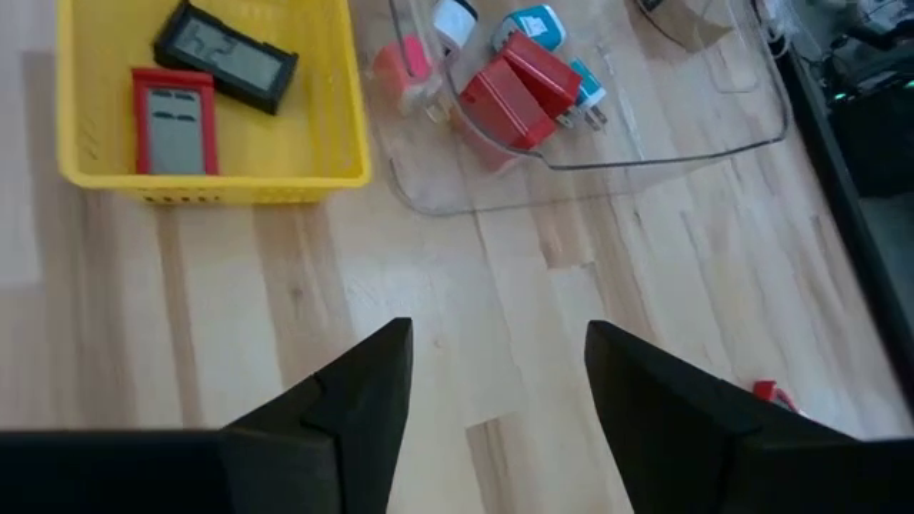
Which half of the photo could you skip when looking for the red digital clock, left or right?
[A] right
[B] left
A
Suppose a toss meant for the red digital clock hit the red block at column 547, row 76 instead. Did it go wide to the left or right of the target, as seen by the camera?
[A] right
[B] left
A
